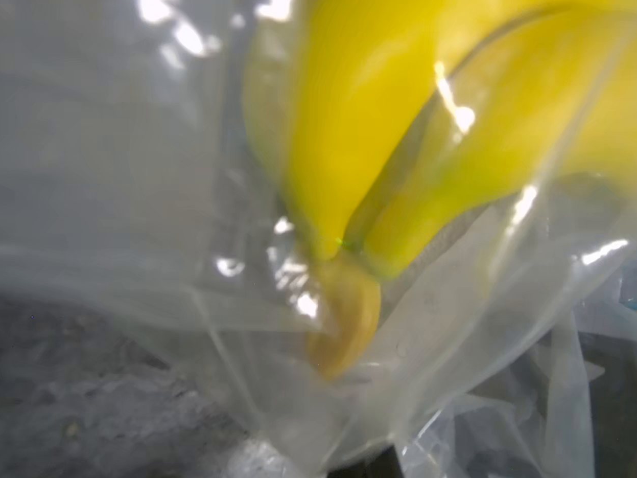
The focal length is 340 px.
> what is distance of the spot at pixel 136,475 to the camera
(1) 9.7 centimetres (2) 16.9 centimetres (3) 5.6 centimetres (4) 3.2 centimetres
(1) 9.7 centimetres
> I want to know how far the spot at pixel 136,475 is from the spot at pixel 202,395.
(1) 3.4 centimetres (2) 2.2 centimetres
(2) 2.2 centimetres
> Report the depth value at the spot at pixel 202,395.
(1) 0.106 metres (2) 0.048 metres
(1) 0.106 metres
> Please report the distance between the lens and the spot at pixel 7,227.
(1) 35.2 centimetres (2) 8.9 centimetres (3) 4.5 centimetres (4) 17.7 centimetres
(2) 8.9 centimetres
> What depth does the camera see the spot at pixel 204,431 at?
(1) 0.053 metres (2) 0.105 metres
(2) 0.105 metres
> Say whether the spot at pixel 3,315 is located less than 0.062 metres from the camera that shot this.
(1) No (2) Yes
(1) No
